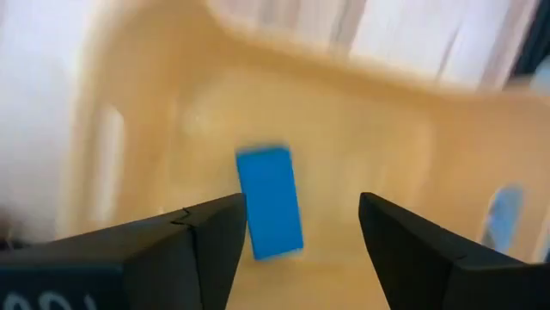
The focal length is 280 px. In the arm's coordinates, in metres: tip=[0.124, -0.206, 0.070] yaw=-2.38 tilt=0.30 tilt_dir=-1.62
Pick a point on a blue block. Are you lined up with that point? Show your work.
Blue block: at (270, 202)
Where the gripper would land: (275, 177)
Offset right in the image ≈ -0.004 m
Offset up in the image ≈ -0.014 m
Image right, in the arm's axes = (cos(yaw), sin(yaw)) = (cos(-2.38), sin(-2.38)) = (-0.724, -0.690)
Image up, in the arm's axes = (-sin(yaw), cos(yaw)) = (0.690, -0.724)
Move = offset right × image right + offset up × image up = -0.004 × (-0.724, -0.690) + (-0.014) × (0.690, -0.724) = (-0.007, 0.013) m
Target = tip + move = (0.124, -0.206) + (-0.007, 0.013) = (0.117, -0.193) m
Distance to move = √((-0.007)² + 0.013²) = 0.015 m
Lined up (within 0.02 m)? 0.015 < 0.02, so yes
